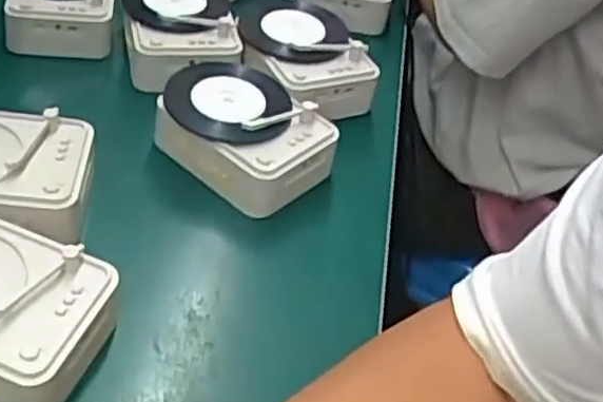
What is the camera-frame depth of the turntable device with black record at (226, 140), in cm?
62.9
